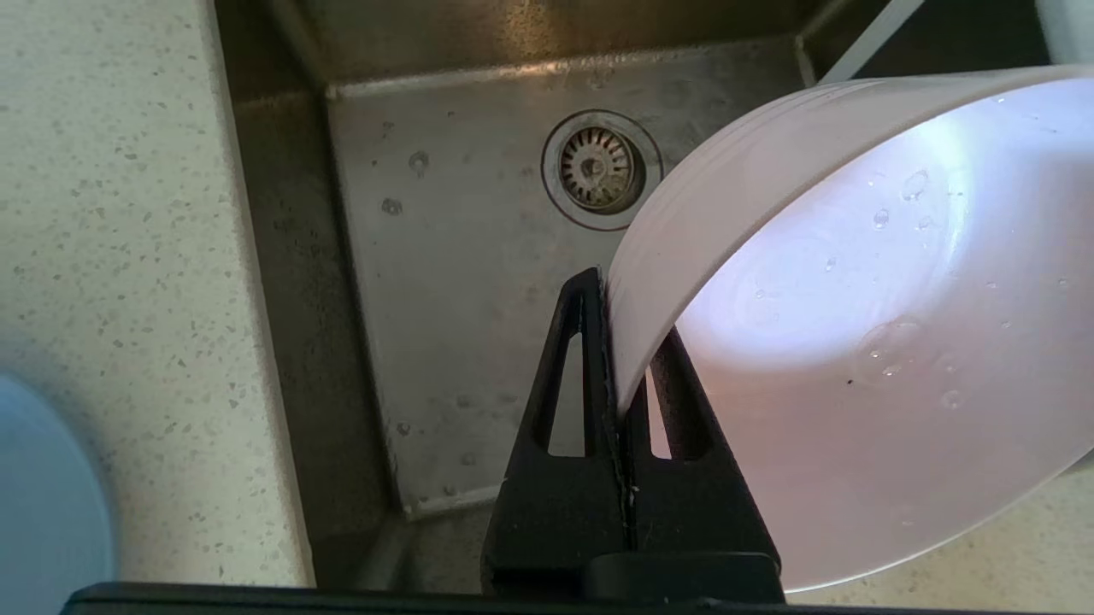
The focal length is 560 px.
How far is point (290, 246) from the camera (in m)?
0.327
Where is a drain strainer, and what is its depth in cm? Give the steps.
Position in the image: (602, 156)
Edges: (564, 215), (631, 120)
Apparent span = √((631 − 564)² + (215 − 120)²) = 116 px
Real span ≈ 11.5 cm
Depth = focal length × real span / apparent span = 560 × 11.5 / 116 = 55.5 cm
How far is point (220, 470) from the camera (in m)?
0.245
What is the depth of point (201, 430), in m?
0.246
